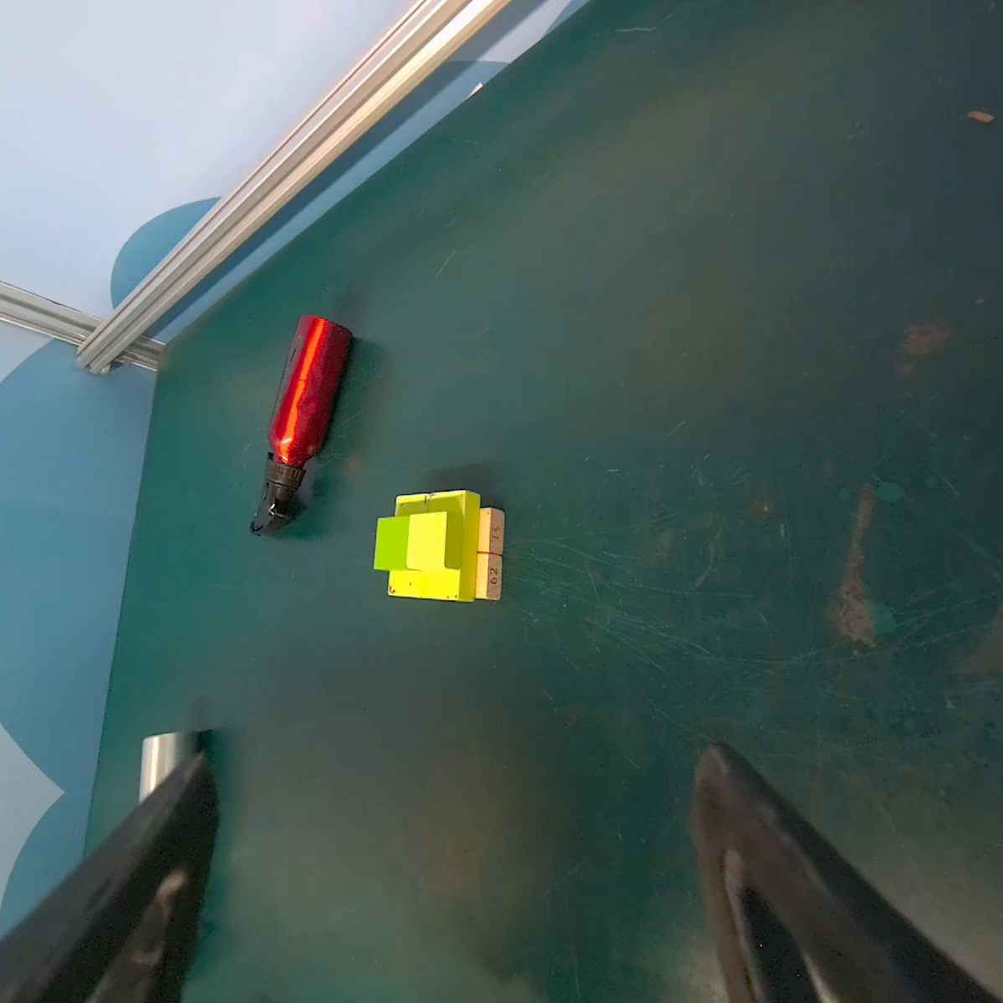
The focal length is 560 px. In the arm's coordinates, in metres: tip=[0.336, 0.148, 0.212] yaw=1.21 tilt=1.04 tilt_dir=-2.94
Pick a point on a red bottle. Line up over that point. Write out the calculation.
Red bottle: pixel (321, 346)
Going straight down, the gripper lands at: (761, 721)
Gap right in the picture ~ -0.273 m
Gap up in the picture ~ 0.260 m
Picture right, in the arm's axes = (cos(yaw), sin(yaw)) = (cos(1.21), sin(1.21)) = (0.353, 0.936)
Picture up, in the arm's axes = (-sin(yaw), cos(yaw)) = (-0.936, 0.353)
Move = gap right * picture right + gap up * picture up = -0.273 * (0.353, 0.936) + 0.260 * (-0.936, 0.353) = (-0.340, -0.164) m
New position = tip + move = (0.336, 0.148) + (-0.340, -0.164) = (-0.004, -0.016) m
Length of the move = sqrt((-0.340)**2 + (-0.164)**2) = 0.377 m
Lined up before moving (within 0.02 m)? 0.377 >= 0.02, so no
